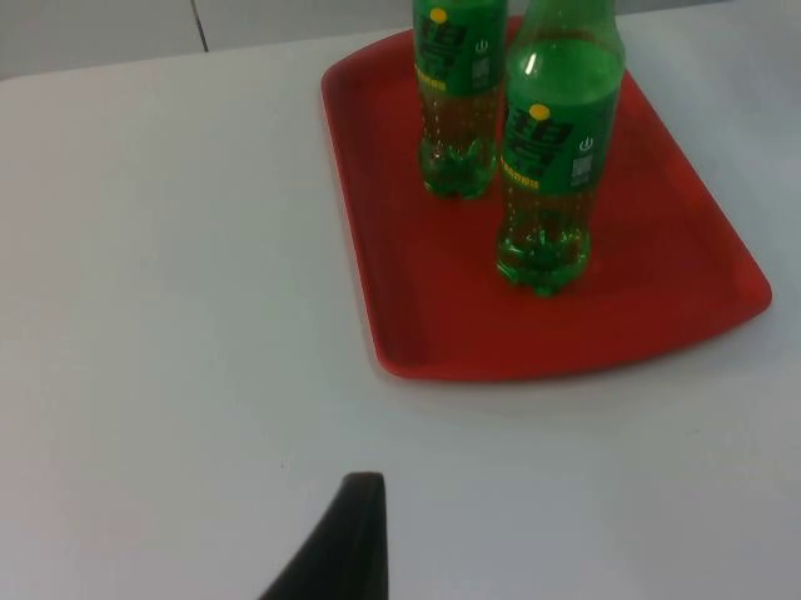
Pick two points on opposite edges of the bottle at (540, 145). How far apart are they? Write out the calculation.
True span: about 5.7 cm
Endpoints: (503, 143), (607, 149)
Apparent span = sqrt((607 - 503)^2 + (149 - 143)^2) = 104 px
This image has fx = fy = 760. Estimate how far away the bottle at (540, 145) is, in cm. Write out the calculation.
Depth = focal length * true span / apparent span = 760 * 5.7 / 104 = 41.7 cm
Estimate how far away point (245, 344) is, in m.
0.499
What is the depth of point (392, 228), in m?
0.559
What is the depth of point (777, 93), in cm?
64.7
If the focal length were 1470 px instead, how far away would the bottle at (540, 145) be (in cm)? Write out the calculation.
Depth = focal length * true span / apparent span = 1470 * 5.7 / 104 = 80.6 cm
